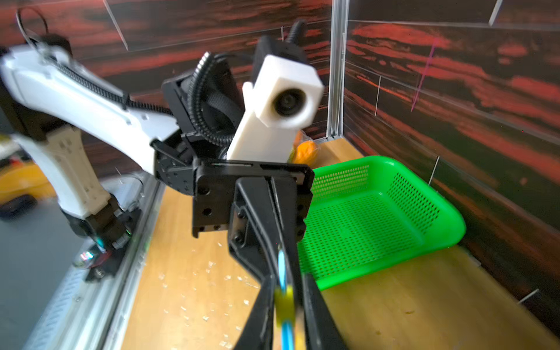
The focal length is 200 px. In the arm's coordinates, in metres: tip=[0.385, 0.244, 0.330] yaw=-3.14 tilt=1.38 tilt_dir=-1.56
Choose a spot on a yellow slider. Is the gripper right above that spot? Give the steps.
Yellow slider: at (285, 302)
Spot straight below the gripper: (285, 287)
Gap right in the picture ~ 0.000 m
Gap up in the picture ~ -0.005 m
Picture right, in the arm's axes = (cos(yaw), sin(yaw)) = (cos(-3.14), sin(-3.14)) = (-1.000, -0.002)
Picture up, in the arm's axes = (-sin(yaw), cos(yaw)) = (0.002, -1.000)
Move = gap right * picture right + gap up * picture up = 0.000 * (-1.000, -0.002) + (-0.005) * (0.002, -1.000) = (0.000, 0.005) m
Target = tip + move = (0.385, 0.244) + (0.000, 0.005) = (0.385, 0.249) m
Distance to move = sqrt(0.000**2 + 0.005**2) = 0.005 m
Lined up (within 0.02 m)? 0.005 < 0.02, so yes
